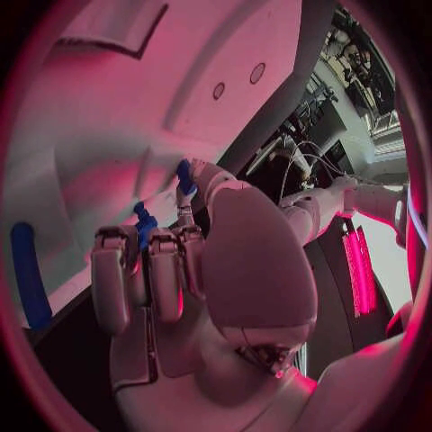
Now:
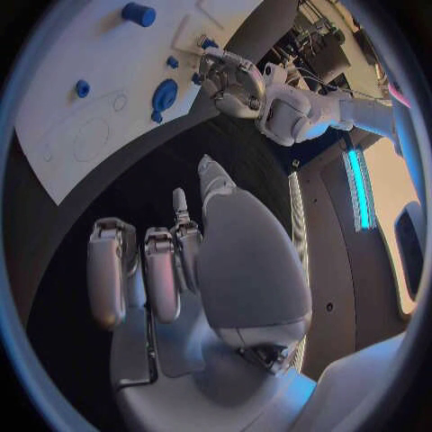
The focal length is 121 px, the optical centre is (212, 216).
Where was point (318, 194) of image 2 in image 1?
[315, 261]
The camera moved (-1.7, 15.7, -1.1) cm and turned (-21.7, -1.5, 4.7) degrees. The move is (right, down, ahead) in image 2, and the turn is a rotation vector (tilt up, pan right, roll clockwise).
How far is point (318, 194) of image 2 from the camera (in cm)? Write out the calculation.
Same point in image 1: (315, 261)
Lens distortion: too large to triangulate
Depth ≈ 163.9 cm
